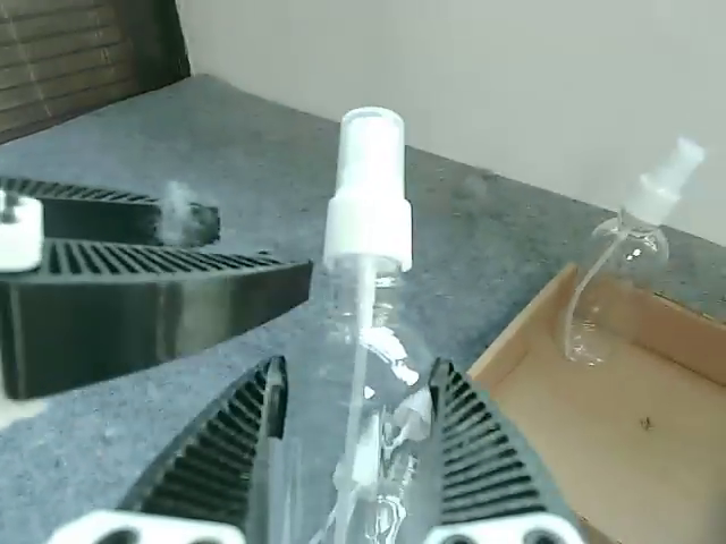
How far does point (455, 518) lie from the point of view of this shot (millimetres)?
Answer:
I'd estimate 80 millimetres.
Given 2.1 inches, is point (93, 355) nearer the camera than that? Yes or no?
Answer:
no
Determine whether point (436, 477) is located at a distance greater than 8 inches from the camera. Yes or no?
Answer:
no
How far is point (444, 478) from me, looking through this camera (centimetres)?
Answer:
Looks like 8.9 centimetres.
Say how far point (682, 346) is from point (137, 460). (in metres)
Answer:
Looks like 0.319 metres.
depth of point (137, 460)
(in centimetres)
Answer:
Roughly 27.7 centimetres from the viewpoint.
